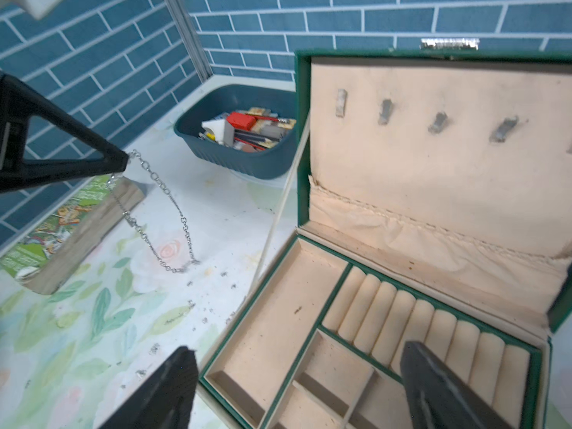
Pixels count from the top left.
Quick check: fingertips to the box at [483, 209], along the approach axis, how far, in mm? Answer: 125
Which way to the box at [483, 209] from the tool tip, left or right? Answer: right
